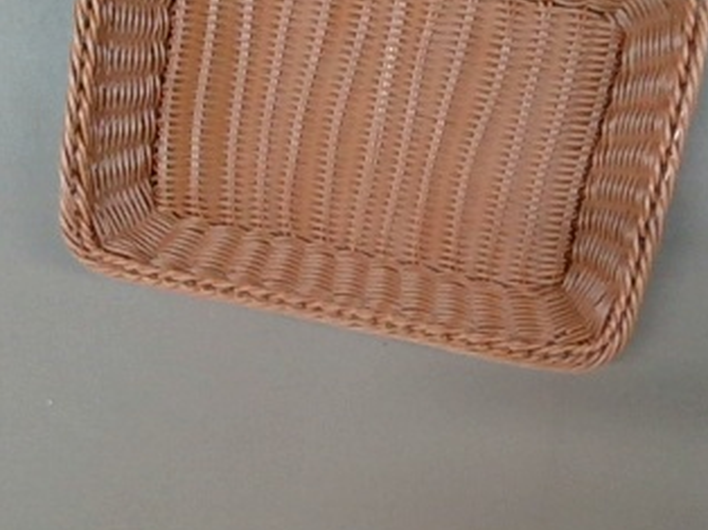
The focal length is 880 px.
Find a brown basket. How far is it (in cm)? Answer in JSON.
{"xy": [379, 102], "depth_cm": 54.4}
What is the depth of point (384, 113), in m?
0.546
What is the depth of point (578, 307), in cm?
54.6
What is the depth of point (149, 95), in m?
0.540
